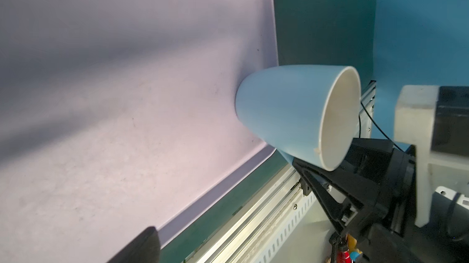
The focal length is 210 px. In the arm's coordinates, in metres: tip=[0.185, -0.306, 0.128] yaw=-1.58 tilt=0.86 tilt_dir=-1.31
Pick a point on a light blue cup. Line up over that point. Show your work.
Light blue cup: at (295, 103)
Going straight down, the gripper lands at: (154, 156)
Offset right in the image ≈ 0.081 m
Offset up in the image ≈ 0.038 m
Image right, in the arm's axes = (cos(yaw), sin(yaw)) = (cos(-1.58), sin(-1.58)) = (-0.009, -1.000)
Image up, in the arm's axes = (-sin(yaw), cos(yaw)) = (1.000, -0.009)
Move = offset right × image right + offset up × image up = 0.081 × (-0.009, -1.000) + 0.038 × (1.000, -0.009) = (0.037, -0.081) m
Target = tip + move = (0.185, -0.306) + (0.037, -0.081) = (0.222, -0.387) m
Length of the move = √(0.037² + (-0.081)²) = 0.089 m
Lined up before moving (within 0.02 m)? 0.089 ≥ 0.02, so no
